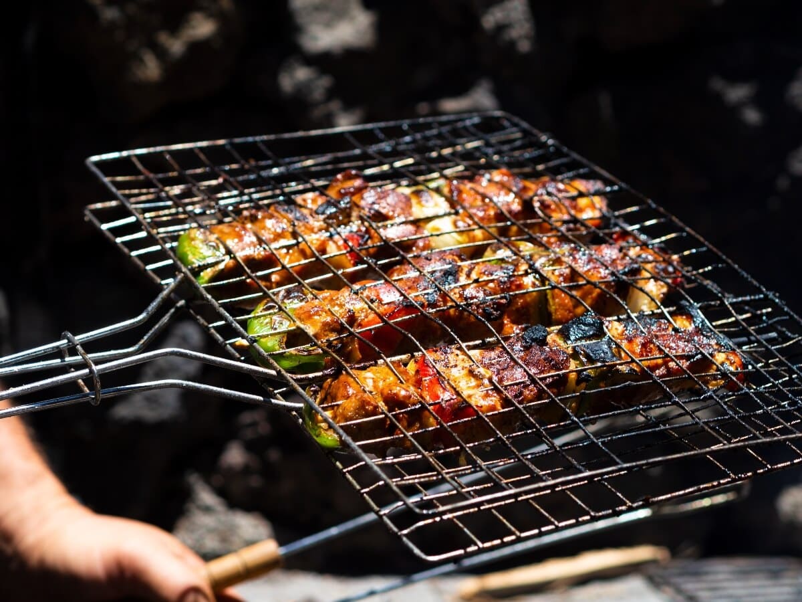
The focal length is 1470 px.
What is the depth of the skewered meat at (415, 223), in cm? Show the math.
Opposite edges: (188, 272), (602, 183)
Physical size ≈ 25.8 cm
Size in the image = √((602 - 188)² + (272 - 183)²) = 423 px
Depth = focal length · physical size / size in the image = 1470 · 25.8 / 423 = 89.7 cm
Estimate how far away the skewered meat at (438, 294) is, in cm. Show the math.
Opposite edges: (250, 340), (678, 258)
Physical size ≈ 24.9 cm
Size in the image = √((678 - 250)² + (340 - 258)²) = 436 px
Depth = focal length · physical size / size in the image = 1470 · 24.9 / 436 = 84.0 cm
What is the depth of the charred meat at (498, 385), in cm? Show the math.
Opposite edges: (306, 429), (722, 341)
Physical size ≈ 23.2 cm
Size in the image = √((722 - 306)² + (429 - 341)²) = 425 px
Depth = focal length · physical size / size in the image = 1470 · 23.2 / 425 = 80.2 cm
